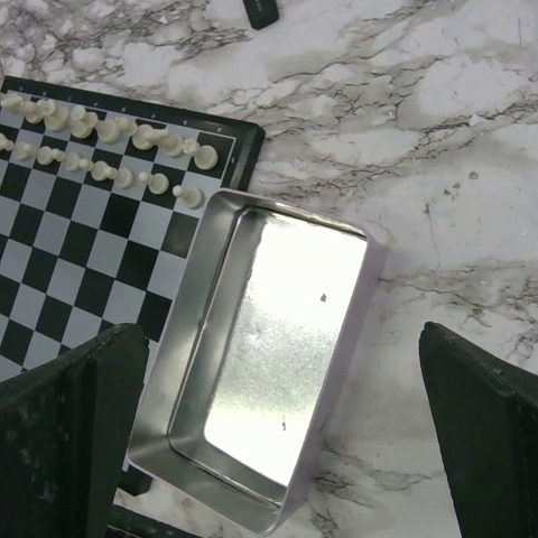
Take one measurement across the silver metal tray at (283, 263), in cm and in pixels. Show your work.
True span ≈ 20.1 cm
Edge pixels: (204, 505), (302, 210)
Span in pixels = √((302 − 204)² + (505 − 210)²) = 311 px
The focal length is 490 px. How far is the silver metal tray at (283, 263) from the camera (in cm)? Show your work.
Distance from the camera = focal length × true span / span in pixels = 490 × 20.1 / 311 = 31.7 cm
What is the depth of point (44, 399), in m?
0.091
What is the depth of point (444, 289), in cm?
30.6
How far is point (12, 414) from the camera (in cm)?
8.2
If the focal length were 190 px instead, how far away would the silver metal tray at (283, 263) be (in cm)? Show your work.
Distance from the camera = focal length × true span / span in pixels = 190 × 20.1 / 311 = 12.3 cm
